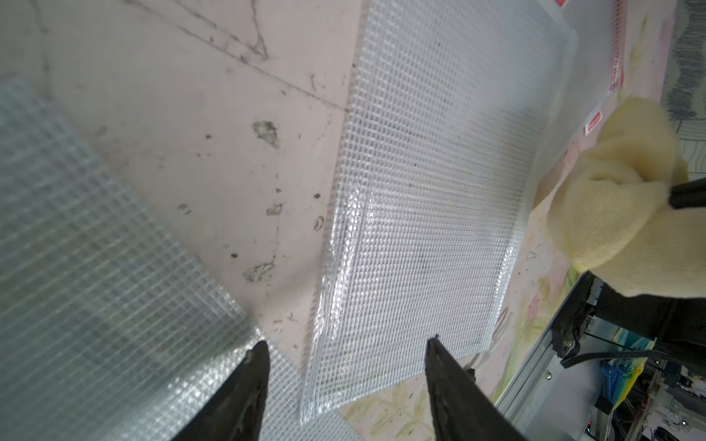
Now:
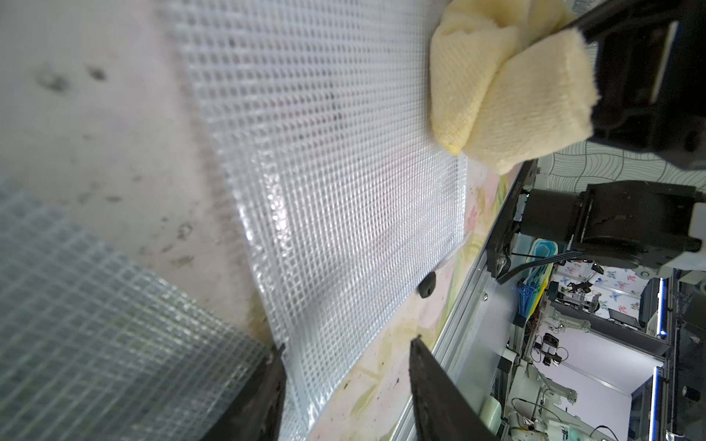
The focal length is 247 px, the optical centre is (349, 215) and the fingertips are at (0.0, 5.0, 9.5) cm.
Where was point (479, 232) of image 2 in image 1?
[542, 315]
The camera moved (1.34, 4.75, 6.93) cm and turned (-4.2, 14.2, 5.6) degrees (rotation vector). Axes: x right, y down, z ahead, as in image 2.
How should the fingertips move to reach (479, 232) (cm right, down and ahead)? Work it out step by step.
In image 1: (542, 315)
Lens distortion: small, but non-square pixels can throw off triangulation
Estimated depth ≈ 25.6 cm
Right of the camera = (x - centre x) · depth / focal length = (479 - 349) · 25.6 / 247 = 13.5 cm
Down from the camera = (y - centre y) · depth / focal length = (232 - 215) · 25.6 / 247 = 1.8 cm
From the fingertips = (right, down, depth) - fingertips = (13.5, 1.8, 25.6) - (0.0, 5.0, 9.5) = (13.5, -3.2, 16.1) cm
Would closing now pinch that exact spot? no
